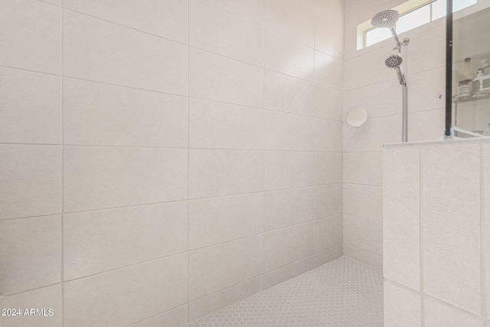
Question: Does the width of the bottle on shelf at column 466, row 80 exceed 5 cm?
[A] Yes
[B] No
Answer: [A]

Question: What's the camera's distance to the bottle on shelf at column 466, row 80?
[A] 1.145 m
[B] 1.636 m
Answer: [B]

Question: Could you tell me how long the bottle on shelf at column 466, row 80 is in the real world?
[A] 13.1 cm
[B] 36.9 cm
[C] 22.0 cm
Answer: [C]

